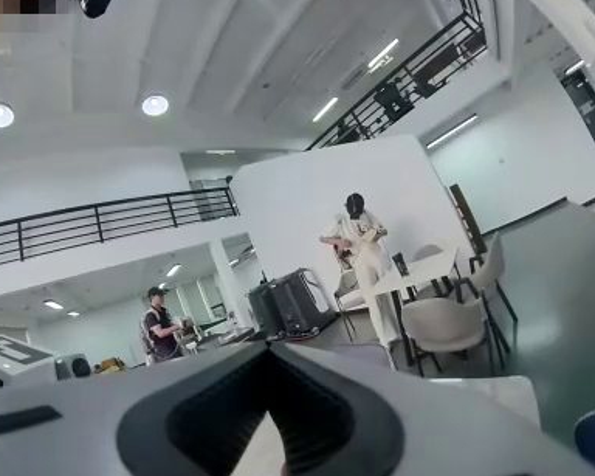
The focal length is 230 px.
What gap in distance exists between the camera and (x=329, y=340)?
3.365 m

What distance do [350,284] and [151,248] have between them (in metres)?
3.686

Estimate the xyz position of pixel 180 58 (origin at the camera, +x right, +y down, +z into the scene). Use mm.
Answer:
(-2555, -4075, 4066)

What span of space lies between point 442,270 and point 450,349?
550mm

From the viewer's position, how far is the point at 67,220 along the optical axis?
3.238m

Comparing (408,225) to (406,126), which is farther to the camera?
(406,126)

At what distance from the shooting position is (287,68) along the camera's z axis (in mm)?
5613

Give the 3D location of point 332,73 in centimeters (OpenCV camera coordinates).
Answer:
(117.1, -507.1, 635.4)

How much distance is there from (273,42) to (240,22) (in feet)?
3.054

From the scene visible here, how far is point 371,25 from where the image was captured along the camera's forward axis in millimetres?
4931

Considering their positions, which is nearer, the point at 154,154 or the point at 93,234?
the point at 93,234

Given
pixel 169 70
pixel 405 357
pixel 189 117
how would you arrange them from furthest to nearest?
pixel 189 117
pixel 169 70
pixel 405 357

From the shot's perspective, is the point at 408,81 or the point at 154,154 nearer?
the point at 408,81

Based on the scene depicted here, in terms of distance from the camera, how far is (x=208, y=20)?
3.546m

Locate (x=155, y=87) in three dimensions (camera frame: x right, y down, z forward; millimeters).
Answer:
(-3364, -3662, 4440)

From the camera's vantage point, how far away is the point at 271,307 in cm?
427.5

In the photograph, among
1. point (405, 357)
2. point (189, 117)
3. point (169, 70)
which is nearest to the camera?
point (405, 357)

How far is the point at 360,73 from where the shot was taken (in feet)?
20.891

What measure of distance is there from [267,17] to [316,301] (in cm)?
610.7

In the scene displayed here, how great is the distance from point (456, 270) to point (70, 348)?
33.437ft

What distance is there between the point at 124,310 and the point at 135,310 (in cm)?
39.2

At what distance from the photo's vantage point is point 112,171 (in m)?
4.093

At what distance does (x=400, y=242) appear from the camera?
10.092ft
